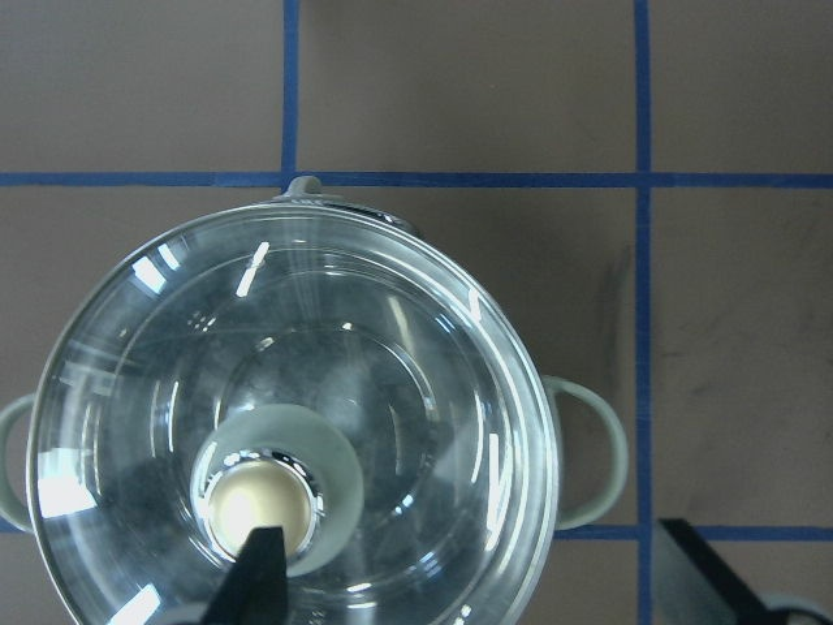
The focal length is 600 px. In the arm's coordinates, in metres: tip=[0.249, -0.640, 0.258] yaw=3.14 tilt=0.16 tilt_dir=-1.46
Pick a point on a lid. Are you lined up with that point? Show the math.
Lid: pixel (288, 363)
Going straight down, the gripper lands at: (450, 449)
Gap right in the picture ≈ -0.083 m
Gap up in the picture ≈ 0.045 m
Picture right, in the arm's axes = (cos(yaw), sin(yaw)) = (cos(3.14), sin(3.14)) = (-1.000, 0.002)
Picture up, in the arm's axes = (-sin(yaw), cos(yaw)) = (-0.002, -1.000)
Move = gap right × picture right + gap up × picture up = -0.083 × (-1.000, 0.002) + 0.045 × (-0.002, -1.000) = (0.083, -0.045) m
Target = tip + move = (0.249, -0.640) + (0.083, -0.045) = (0.332, -0.685) m
Distance to move = √(0.083² + (-0.045)²) = 0.094 m
Lined up (within 0.02 m)? 0.094 ≥ 0.02, so no
